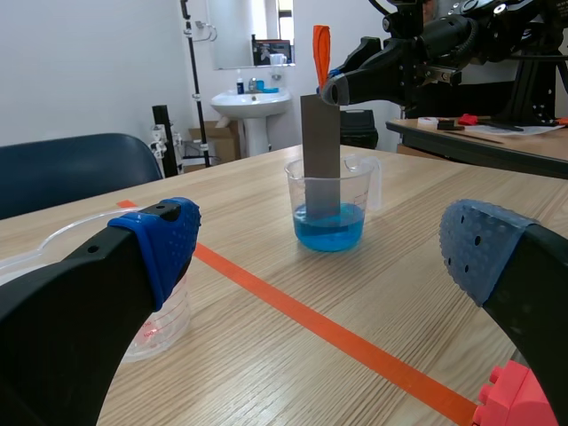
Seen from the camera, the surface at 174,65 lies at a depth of 2.129 m.
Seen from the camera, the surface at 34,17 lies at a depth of 1.474 m.
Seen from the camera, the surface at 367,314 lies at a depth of 0.278 m.
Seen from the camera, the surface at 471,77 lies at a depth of 1.251 m.
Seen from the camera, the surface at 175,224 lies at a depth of 0.100 m.
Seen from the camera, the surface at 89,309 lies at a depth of 0.071 m.
